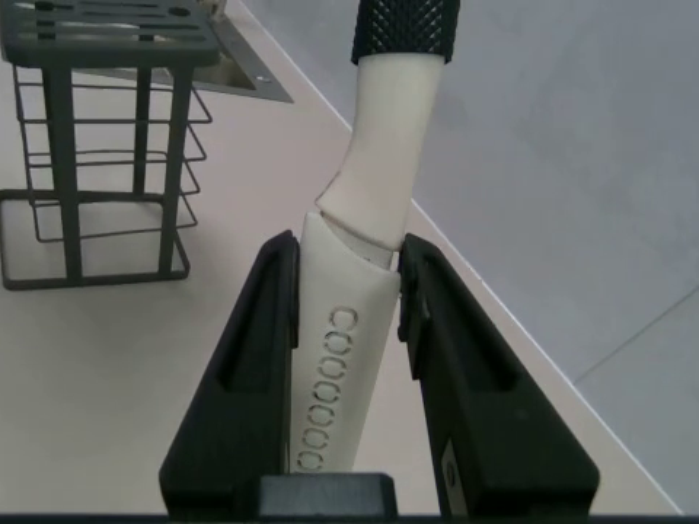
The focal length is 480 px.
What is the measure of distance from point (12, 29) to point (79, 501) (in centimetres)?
28.1

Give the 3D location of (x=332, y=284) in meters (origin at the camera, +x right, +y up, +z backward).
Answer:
(-0.004, -0.005, -0.112)

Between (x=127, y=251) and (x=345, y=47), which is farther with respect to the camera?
(x=345, y=47)

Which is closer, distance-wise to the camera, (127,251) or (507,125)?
(127,251)

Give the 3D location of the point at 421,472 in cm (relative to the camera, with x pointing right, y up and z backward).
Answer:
(5.4, -16.1, -37.0)

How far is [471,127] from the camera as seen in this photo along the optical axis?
66.9 cm

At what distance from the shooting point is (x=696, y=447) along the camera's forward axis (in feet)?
1.60

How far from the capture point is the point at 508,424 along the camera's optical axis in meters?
0.07

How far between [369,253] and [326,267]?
1.0 cm

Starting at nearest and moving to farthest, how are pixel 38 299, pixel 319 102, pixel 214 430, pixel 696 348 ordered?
pixel 214 430 < pixel 38 299 < pixel 696 348 < pixel 319 102

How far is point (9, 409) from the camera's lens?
0.977 feet

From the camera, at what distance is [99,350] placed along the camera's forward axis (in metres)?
0.35

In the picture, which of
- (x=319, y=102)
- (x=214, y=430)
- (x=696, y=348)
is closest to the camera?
(x=214, y=430)

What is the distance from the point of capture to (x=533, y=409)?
77 mm

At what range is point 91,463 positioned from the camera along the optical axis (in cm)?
29.3

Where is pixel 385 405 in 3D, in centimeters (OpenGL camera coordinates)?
(2.8, -12.0, -40.2)

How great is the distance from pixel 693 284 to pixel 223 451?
53.1cm

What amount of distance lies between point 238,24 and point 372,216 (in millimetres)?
996

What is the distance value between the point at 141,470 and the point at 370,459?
0.16 meters

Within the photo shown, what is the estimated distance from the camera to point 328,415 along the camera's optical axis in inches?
5.00

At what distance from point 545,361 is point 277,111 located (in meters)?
0.48

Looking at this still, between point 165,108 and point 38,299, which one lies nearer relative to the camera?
point 38,299

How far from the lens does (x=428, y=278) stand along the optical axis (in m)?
0.10
